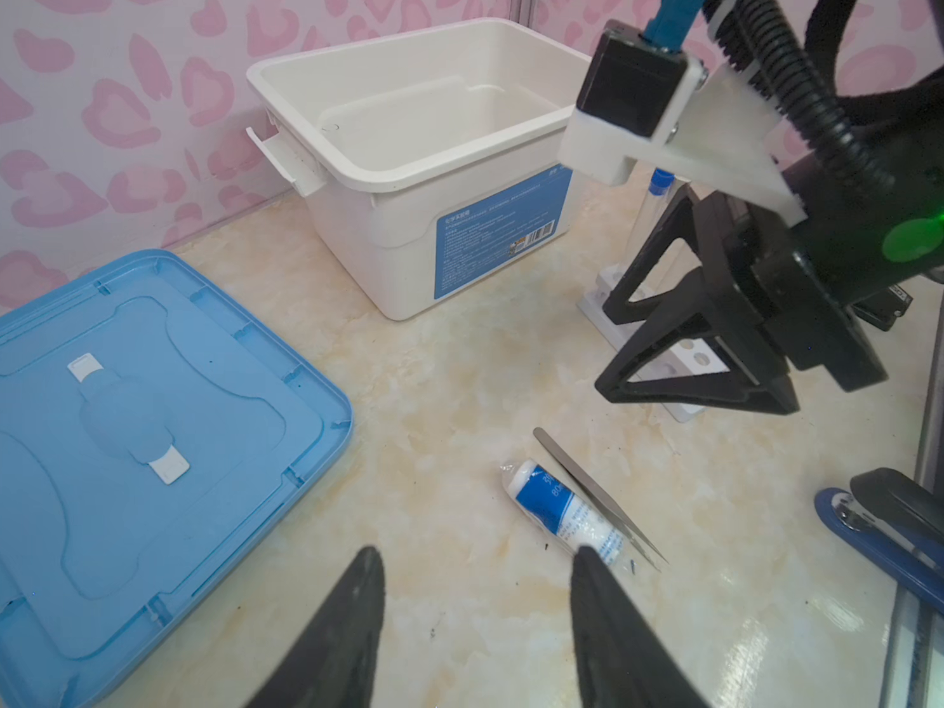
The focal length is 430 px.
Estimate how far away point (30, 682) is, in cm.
24.7
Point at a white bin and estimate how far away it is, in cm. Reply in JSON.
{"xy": [419, 122], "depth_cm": 53.6}
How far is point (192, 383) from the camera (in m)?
0.377
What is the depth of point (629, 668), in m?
0.061
